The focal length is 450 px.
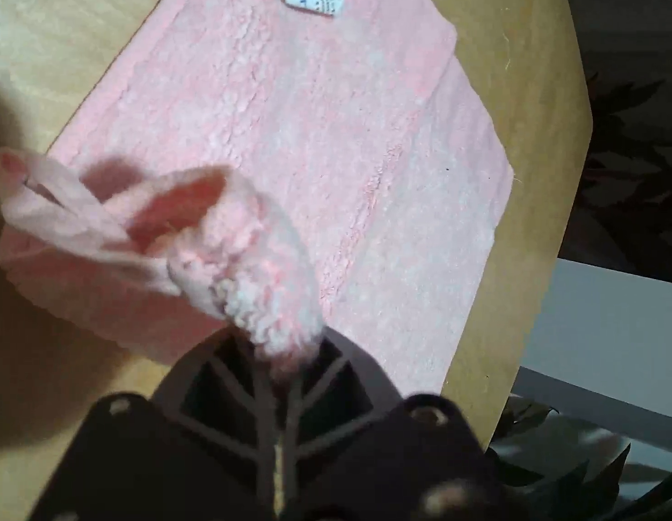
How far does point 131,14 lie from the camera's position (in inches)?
4.94

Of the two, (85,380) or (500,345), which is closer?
(85,380)

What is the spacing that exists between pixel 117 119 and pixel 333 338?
97 millimetres

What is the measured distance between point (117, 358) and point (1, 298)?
48 mm

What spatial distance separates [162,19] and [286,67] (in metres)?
0.06

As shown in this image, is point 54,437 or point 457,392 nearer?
point 54,437

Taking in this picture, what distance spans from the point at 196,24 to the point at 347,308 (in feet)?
0.53

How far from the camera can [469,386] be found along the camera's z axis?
0.45 metres

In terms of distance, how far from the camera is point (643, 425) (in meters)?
0.82

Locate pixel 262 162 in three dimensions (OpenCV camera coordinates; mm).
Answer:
(-30, -40, 179)

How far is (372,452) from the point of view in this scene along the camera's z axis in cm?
7.2

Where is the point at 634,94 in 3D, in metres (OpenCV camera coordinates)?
(0.757, -0.395, 1.038)

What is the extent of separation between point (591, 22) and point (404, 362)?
1.10 metres

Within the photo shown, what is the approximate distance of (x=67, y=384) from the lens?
0.14m

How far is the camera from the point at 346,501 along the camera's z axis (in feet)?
0.20

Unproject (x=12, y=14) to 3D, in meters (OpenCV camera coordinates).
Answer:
(-0.090, -0.067, 0.100)

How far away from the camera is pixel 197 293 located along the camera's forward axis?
0.325ft

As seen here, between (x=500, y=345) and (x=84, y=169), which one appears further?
(x=500, y=345)

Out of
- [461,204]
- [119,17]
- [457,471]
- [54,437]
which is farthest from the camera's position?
[461,204]

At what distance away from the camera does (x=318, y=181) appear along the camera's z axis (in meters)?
0.21

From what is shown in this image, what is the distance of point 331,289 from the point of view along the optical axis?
0.765 ft

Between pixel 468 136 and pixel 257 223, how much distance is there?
25.1 centimetres

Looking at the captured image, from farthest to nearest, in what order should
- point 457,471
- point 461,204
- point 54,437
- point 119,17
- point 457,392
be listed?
point 457,392 → point 461,204 → point 54,437 → point 119,17 → point 457,471
